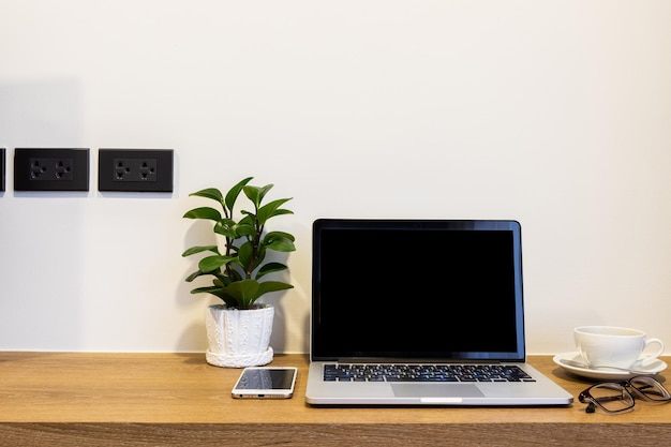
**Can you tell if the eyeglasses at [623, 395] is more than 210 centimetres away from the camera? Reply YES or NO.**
NO

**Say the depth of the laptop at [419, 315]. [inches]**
About 48.2 inches

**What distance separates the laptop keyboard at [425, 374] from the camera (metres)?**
About 1.141 metres

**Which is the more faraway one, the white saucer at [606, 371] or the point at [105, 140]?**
The point at [105, 140]

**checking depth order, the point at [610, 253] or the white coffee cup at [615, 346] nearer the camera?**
The white coffee cup at [615, 346]

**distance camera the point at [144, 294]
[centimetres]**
About 133.0 centimetres

